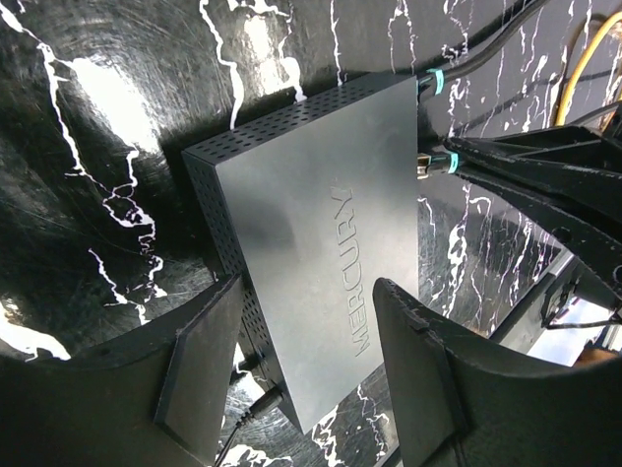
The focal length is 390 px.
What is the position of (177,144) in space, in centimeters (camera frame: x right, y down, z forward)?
(-4.6, -3.1, 13.2)

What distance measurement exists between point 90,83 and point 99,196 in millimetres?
34

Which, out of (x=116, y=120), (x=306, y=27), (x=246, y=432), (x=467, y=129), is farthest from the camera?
(x=467, y=129)

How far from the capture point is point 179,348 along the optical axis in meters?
0.08

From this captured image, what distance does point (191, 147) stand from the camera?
0.13 metres

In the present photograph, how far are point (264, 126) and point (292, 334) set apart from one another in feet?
0.28

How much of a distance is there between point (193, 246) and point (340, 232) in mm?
59

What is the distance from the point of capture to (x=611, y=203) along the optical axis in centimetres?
17.4

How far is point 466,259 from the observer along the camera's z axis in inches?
12.63

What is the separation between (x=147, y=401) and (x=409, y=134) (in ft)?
0.49

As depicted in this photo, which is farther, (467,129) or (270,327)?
(467,129)

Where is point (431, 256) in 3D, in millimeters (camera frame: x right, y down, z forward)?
(88, 17, 280)

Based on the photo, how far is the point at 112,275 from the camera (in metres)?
0.13

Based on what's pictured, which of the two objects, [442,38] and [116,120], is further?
[442,38]

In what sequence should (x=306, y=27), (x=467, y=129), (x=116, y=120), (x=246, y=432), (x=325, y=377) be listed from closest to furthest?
(x=116, y=120) → (x=306, y=27) → (x=325, y=377) → (x=246, y=432) → (x=467, y=129)

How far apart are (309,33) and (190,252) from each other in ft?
0.32

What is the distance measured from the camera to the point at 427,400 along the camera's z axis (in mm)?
83

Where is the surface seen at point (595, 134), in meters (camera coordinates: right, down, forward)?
(0.158, -0.055, 0.210)

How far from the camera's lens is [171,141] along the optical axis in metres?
0.13

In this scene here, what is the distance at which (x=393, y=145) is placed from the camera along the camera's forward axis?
166 millimetres

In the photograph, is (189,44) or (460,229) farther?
(460,229)

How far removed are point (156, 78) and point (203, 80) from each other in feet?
0.05

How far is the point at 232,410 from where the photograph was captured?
0.20 m
